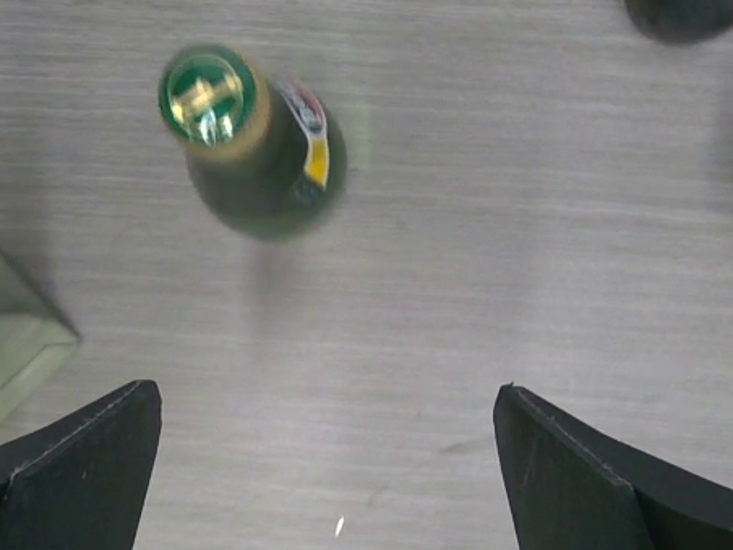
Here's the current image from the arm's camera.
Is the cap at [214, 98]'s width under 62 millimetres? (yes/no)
yes

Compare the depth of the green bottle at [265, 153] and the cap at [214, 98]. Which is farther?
the green bottle

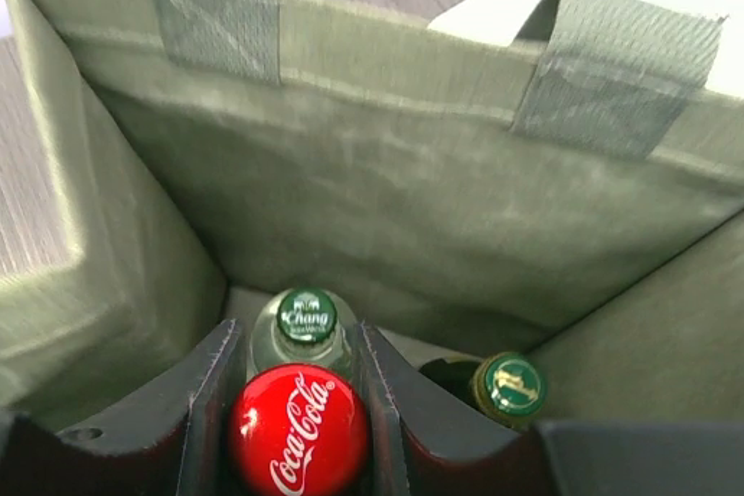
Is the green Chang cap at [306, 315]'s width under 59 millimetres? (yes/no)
yes

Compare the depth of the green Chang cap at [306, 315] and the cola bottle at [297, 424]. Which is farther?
the green Chang cap

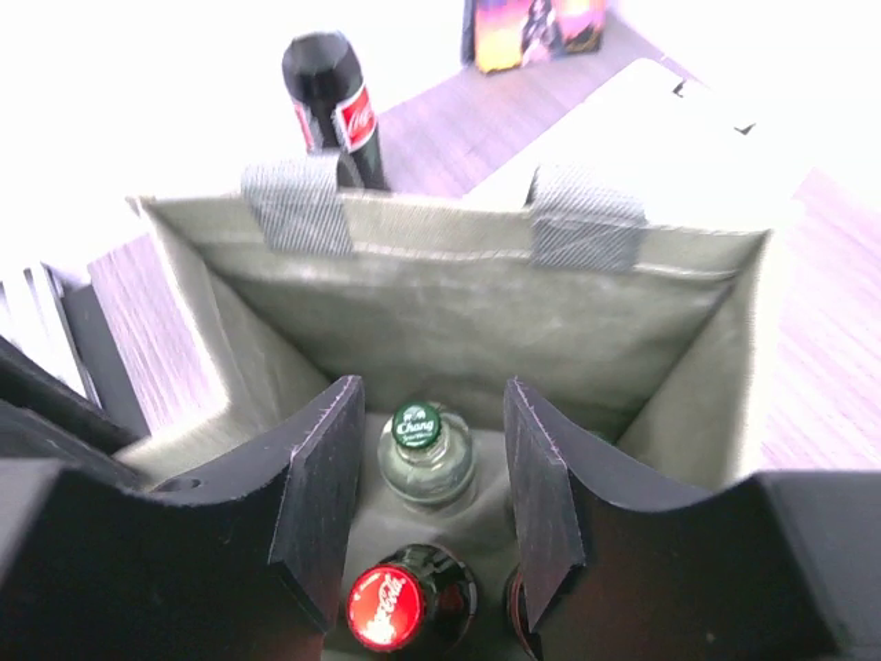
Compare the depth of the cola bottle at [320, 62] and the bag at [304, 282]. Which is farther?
the cola bottle

